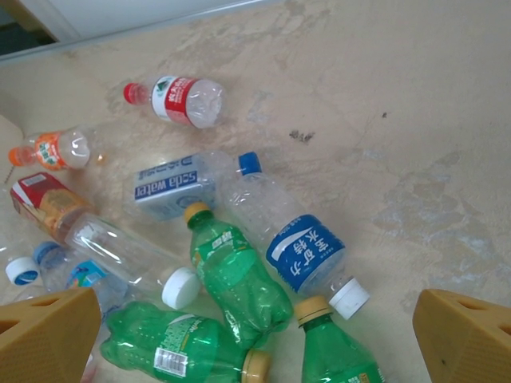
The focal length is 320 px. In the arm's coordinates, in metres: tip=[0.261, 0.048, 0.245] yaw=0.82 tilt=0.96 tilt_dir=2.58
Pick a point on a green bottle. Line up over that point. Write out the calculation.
Green bottle: at (254, 303)
Where the gripper would land: (318, 332)
Offset right in the image: about -0.051 m
Offset up in the image: about 0.024 m
Image right, in the arm's axes = (cos(yaw), sin(yaw)) = (cos(0.82), sin(0.82)) = (0.682, 0.731)
Image up, in the arm's axes = (-sin(yaw), cos(yaw)) = (-0.731, 0.682)
Move = offset right * image right + offset up * image up = -0.051 * (0.682, 0.731) + 0.024 * (-0.731, 0.682) = (-0.052, -0.021) m
Target = tip + move = (0.261, 0.048) + (-0.052, -0.021) = (0.209, 0.027) m
Length of the move = sqrt((-0.052)^2 + (-0.021)^2) = 0.056 m
Lined up before moving (within 0.02 m)? 0.056 >= 0.02, so no
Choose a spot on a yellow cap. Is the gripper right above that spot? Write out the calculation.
Yellow cap: at (313, 307)
Where the gripper would land: (318, 332)
Offset right in the image: about -0.001 m
Offset up in the image: about 0.019 m
Image right, in the arm's axes = (cos(yaw), sin(yaw)) = (cos(0.82), sin(0.82)) = (0.682, 0.731)
Image up, in the arm's axes = (-sin(yaw), cos(yaw)) = (-0.731, 0.682)
Move = offset right * image right + offset up * image up = -0.001 * (0.682, 0.731) + 0.019 * (-0.731, 0.682) = (-0.015, 0.012) m
Target = tip + move = (0.261, 0.048) + (-0.015, 0.012) = (0.246, 0.060) m
Length of the move = sqrt((-0.015)^2 + 0.012^2) = 0.019 m
Lined up (within 0.02 m)? 0.019 < 0.02, so yes
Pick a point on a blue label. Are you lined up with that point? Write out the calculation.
Blue label: at (304, 243)
Where the gripper would land: (318, 332)
Offset right in the image: about -0.003 m
Offset up in the image: about 0.069 m
Image right, in the arm's axes = (cos(yaw), sin(yaw)) = (cos(0.82), sin(0.82)) = (0.682, 0.731)
Image up, in the arm's axes = (-sin(yaw), cos(yaw)) = (-0.731, 0.682)
Move = offset right * image right + offset up * image up = -0.003 * (0.682, 0.731) + 0.069 * (-0.731, 0.682) = (-0.052, 0.045) m
Target = tip + move = (0.261, 0.048) + (-0.052, 0.045) = (0.209, 0.093) m
Length of the move = sqrt((-0.052)^2 + 0.045^2) = 0.069 m
Lined up (within 0.02 m)? 0.069 >= 0.02, so no
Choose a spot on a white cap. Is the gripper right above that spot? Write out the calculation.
White cap: at (350, 298)
Where the gripper would land: (318, 332)
Offset right in the image: about 0.028 m
Offset up in the image: about 0.025 m
Image right, in the arm's axes = (cos(yaw), sin(yaw)) = (cos(0.82), sin(0.82)) = (0.682, 0.731)
Image up, in the arm's axes = (-sin(yaw), cos(yaw)) = (-0.731, 0.682)
Move = offset right * image right + offset up * image up = 0.028 * (0.682, 0.731) + 0.025 * (-0.731, 0.682) = (0.001, 0.038) m
Target = tip + move = (0.261, 0.048) + (0.001, 0.038) = (0.262, 0.086) m
Length of the move = sqrt(0.001^2 + 0.038^2) = 0.038 m
Lined up (within 0.02 m)? 0.038 >= 0.02, so no
